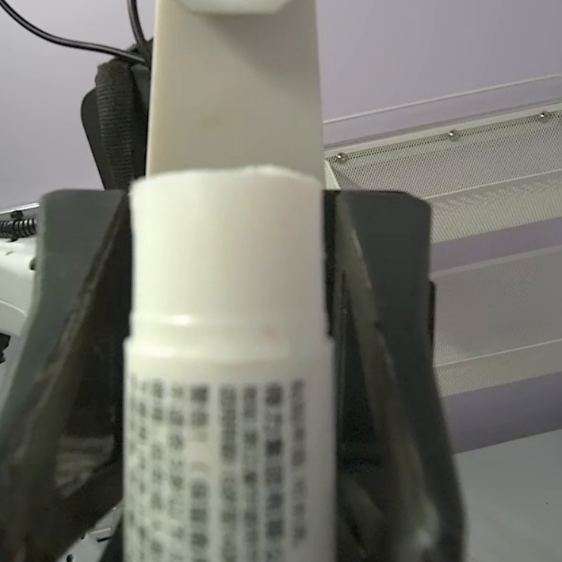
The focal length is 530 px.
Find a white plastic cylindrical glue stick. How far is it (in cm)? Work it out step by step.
Position in the image: (231, 353)
Opposite edges: (125, 435), (335, 434)
Span in pixels = √((335 - 125)² + (435 - 434)²) = 210 px
True span ≈ 2.3 cm
Distance from the camera = focal length · true span / span in pixels = 530 · 2.3 / 210 = 5.8 cm
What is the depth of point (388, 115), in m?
0.675
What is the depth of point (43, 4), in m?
0.645
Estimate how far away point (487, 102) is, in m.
0.680
